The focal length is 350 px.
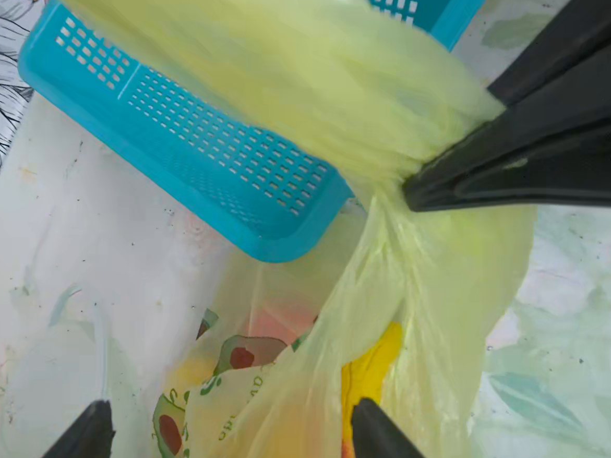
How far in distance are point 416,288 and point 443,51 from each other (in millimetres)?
72

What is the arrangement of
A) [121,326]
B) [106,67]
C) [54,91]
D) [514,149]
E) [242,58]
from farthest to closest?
[106,67], [121,326], [54,91], [514,149], [242,58]

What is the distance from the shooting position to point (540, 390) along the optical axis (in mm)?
285

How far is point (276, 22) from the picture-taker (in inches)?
2.95

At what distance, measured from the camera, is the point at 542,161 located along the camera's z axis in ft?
0.386

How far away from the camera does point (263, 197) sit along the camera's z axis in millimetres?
337

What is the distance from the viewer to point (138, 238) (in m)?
0.352

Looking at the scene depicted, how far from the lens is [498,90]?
101 mm

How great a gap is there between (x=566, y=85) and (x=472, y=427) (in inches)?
10.17

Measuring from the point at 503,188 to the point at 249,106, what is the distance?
0.255 ft

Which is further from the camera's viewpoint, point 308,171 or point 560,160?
point 308,171

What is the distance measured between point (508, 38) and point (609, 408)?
26.8 centimetres

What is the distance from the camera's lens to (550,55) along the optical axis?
0.095 m

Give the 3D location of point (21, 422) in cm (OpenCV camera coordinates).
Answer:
(-30.7, 19.8, 32.9)

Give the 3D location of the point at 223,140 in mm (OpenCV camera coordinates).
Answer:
(-89, -88, 360)

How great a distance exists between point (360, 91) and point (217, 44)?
0.036 meters

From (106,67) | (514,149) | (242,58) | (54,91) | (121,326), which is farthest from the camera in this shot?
(106,67)

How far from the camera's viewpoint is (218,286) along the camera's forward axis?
0.327m

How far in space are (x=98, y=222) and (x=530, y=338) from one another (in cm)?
40.8

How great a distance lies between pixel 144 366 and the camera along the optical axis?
32.2 cm

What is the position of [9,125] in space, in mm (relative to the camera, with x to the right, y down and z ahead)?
(-430, -142, 432)

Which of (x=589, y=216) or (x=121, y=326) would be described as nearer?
(x=589, y=216)

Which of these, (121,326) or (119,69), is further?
(119,69)
